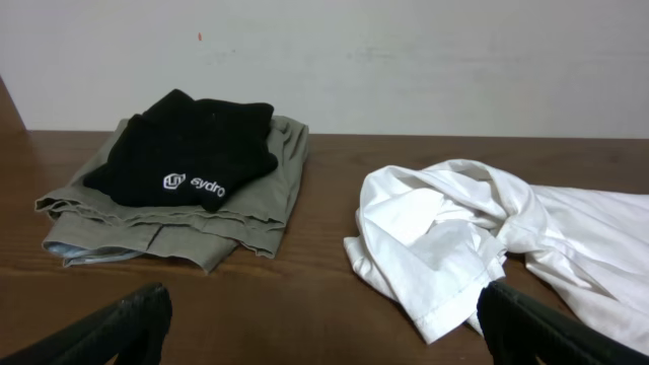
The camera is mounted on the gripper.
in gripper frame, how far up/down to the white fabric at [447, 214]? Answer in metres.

0.112 metres down

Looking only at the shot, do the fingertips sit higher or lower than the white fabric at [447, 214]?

lower

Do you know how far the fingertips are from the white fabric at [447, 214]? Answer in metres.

0.285 metres

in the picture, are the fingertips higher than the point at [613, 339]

yes

